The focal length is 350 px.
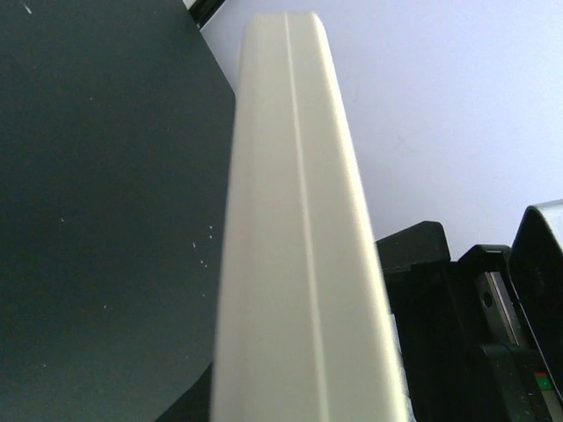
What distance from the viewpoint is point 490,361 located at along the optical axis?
112 millimetres

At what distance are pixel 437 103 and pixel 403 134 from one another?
2.71 inches

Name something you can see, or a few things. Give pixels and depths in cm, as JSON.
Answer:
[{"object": "phone case", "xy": [299, 247], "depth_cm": 6.2}]

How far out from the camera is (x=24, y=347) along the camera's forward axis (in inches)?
9.36

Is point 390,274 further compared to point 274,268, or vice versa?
point 390,274

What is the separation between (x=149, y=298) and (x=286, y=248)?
11.85 inches

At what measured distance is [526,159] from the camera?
1.633 feet

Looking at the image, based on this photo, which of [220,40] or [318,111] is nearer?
[318,111]

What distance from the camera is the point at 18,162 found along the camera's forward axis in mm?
289

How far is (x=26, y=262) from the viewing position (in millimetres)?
262

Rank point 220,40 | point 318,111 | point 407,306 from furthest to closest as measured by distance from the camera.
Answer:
point 220,40 → point 407,306 → point 318,111

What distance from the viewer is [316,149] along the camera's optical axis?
7.4 cm

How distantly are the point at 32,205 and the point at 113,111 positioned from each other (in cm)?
15.6

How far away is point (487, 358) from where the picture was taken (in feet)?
0.371

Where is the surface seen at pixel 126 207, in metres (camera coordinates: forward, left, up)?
(0.349, 0.158, 0.006)

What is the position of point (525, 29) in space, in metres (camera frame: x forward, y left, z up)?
(0.468, -0.332, 0.251)

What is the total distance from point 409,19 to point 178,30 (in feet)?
1.227

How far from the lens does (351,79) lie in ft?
1.939
